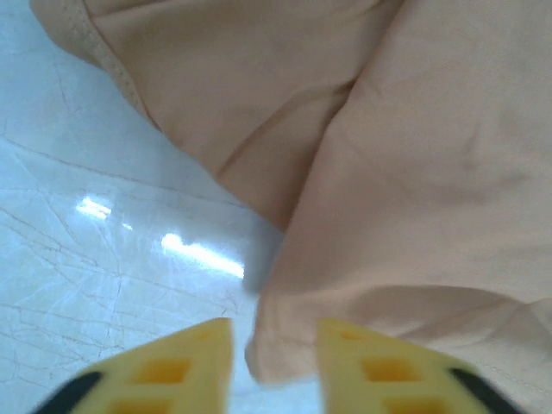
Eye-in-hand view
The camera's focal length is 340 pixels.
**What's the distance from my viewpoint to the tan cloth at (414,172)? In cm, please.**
12.0

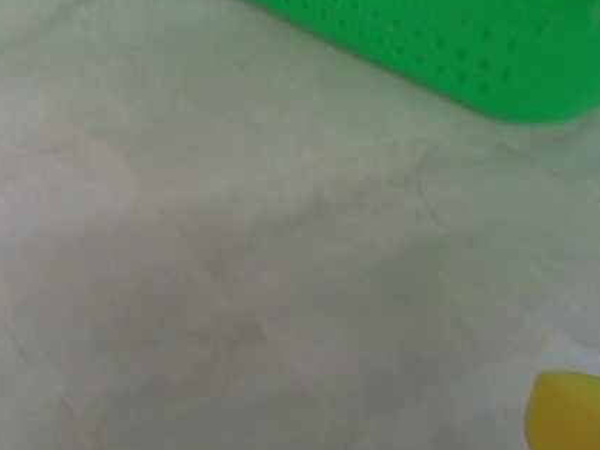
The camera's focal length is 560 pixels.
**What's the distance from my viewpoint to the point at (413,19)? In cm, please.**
17.4

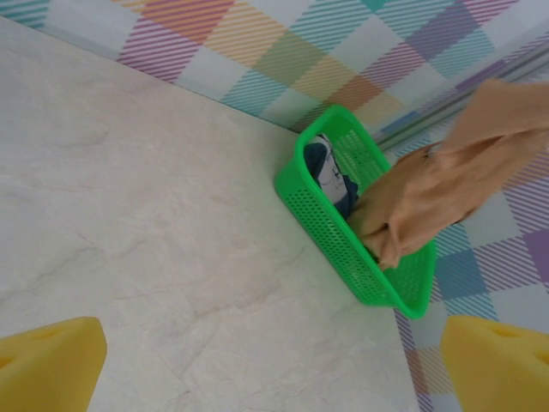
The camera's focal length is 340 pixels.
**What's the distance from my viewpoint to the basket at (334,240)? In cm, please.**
55.1

